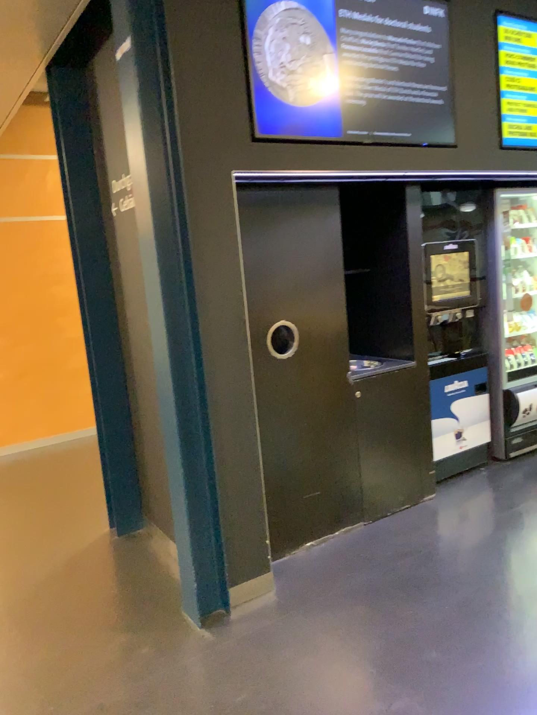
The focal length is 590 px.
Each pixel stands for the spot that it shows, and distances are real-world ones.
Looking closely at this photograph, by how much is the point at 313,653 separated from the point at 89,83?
2.84 m

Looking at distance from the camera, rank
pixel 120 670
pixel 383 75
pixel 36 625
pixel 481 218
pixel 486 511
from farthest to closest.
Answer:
pixel 481 218 → pixel 486 511 → pixel 383 75 → pixel 36 625 → pixel 120 670

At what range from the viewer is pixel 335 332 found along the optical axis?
3068 mm

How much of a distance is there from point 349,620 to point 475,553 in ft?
2.60

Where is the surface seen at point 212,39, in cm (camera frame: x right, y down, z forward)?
(-22, -125, 238)

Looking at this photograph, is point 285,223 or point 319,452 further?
point 319,452

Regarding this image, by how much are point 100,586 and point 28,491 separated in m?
1.54

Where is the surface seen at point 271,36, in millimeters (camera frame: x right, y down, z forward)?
(17, -1363, 2580)

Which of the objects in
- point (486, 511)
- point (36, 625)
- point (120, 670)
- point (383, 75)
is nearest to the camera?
point (120, 670)

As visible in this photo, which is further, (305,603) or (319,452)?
(319,452)

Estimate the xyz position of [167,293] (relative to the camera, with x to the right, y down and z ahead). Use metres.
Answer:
(-0.39, -0.22, 2.33)

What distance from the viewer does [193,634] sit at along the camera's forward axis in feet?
7.98

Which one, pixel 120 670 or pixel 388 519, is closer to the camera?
pixel 120 670

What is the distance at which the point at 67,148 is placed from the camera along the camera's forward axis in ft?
10.5

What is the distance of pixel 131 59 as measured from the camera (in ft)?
7.50

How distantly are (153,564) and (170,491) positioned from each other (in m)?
0.71

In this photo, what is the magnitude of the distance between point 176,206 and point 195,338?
523 mm

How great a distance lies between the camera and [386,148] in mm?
2924

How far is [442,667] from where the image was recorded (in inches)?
82.4

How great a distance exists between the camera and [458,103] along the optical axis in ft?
10.4

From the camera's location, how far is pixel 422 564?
9.19ft

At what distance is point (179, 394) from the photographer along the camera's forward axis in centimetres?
241

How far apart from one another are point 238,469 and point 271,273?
0.94 meters
